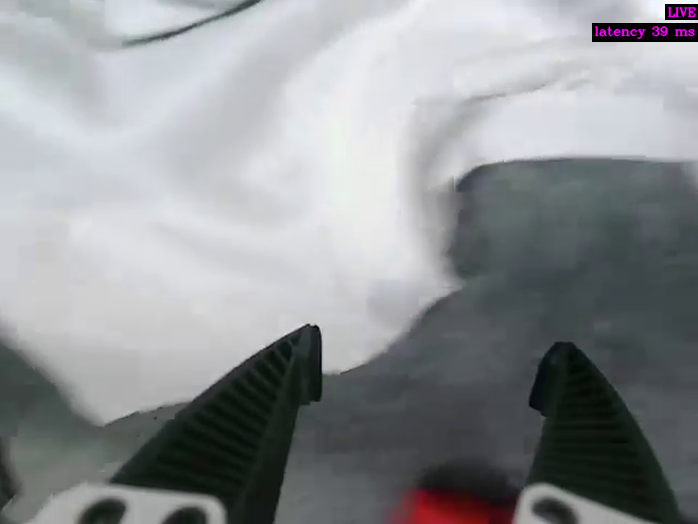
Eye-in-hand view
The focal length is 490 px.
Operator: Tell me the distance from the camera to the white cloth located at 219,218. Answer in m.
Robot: 0.165 m from the camera.
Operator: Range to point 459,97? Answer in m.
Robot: Somewhere near 0.138 m.
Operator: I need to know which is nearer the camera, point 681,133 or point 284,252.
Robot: Point 681,133 is in front.
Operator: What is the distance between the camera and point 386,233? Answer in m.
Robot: Approximately 0.159 m.
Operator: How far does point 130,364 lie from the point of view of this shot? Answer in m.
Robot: About 0.201 m from the camera.
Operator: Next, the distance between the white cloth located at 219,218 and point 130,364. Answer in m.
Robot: Best guess: 0.080 m.
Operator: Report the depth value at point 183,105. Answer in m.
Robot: That's 0.148 m.
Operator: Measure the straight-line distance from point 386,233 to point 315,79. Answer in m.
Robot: Best guess: 0.051 m.
